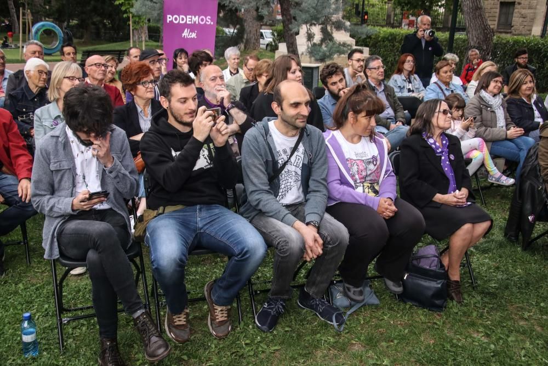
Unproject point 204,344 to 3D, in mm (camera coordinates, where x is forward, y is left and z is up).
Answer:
(3242, 451, -1051)

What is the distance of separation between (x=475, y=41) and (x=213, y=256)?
439 inches

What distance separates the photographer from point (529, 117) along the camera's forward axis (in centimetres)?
620

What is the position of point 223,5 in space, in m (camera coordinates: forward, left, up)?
(10.25, 1.04, 3.64)

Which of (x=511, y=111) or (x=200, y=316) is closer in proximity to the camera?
(x=200, y=316)

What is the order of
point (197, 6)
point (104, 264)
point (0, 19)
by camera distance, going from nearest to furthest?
point (104, 264) → point (197, 6) → point (0, 19)

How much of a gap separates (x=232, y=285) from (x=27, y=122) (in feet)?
10.5

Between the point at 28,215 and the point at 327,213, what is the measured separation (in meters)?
2.49

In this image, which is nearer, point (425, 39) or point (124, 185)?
point (124, 185)

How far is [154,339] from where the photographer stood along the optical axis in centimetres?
297

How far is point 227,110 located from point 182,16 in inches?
164

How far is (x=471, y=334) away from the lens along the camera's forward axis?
11.0 feet

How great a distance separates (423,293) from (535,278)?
3.78 ft

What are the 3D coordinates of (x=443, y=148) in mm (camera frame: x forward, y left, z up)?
(4035, -1367, 279)

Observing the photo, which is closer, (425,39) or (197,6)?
(197,6)

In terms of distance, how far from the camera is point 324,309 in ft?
11.5

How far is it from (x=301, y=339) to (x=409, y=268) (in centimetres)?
103

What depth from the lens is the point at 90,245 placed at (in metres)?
2.99

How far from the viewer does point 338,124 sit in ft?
12.8

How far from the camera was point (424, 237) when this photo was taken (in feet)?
16.0

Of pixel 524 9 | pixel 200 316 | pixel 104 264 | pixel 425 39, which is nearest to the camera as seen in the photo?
pixel 104 264

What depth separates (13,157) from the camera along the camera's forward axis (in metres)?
4.14

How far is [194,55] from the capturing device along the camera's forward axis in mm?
6156
